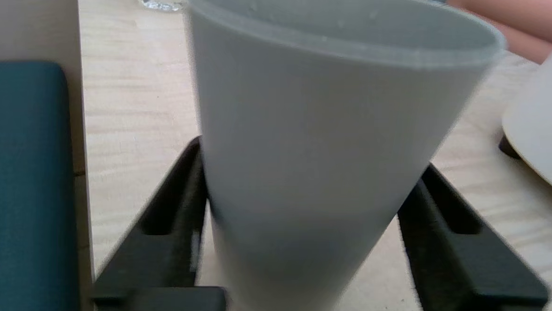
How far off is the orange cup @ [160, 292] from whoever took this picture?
no orange cup in view
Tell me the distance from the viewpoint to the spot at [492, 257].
about 7.0cm
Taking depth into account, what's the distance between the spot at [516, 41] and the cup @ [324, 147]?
about 128.9cm
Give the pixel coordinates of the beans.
no beans in this image
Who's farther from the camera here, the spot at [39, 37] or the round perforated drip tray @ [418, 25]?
not visible
